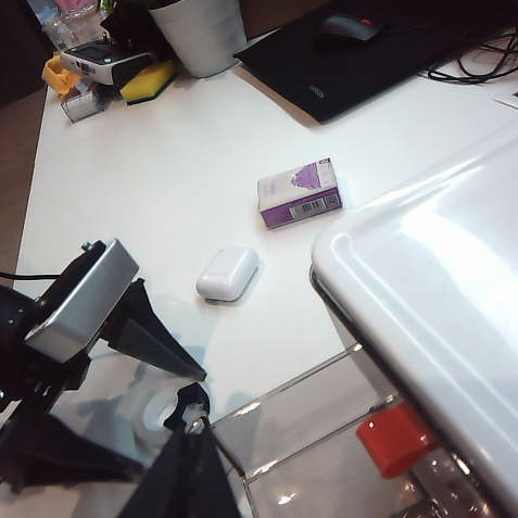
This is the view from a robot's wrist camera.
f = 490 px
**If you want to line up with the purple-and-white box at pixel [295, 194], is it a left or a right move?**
Right

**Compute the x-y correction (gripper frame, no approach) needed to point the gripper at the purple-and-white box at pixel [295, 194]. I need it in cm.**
Right 5.2 centimeters; down 10.7 centimeters

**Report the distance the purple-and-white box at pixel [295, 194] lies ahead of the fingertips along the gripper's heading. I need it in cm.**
35.3 centimeters

